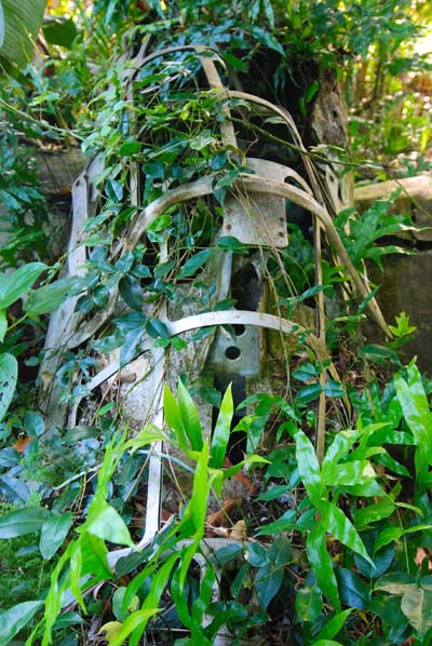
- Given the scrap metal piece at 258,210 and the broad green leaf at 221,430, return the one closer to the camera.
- That's the broad green leaf.
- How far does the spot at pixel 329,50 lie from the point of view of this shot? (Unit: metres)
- Close to 2.661 m.
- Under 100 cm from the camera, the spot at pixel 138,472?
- nope
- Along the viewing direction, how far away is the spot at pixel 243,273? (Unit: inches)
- I'd say 85.9 in.
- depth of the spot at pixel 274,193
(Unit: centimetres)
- 206.6 cm, roughly.
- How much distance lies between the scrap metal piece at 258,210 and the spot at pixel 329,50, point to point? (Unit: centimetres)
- Best guess: 83.7 cm.
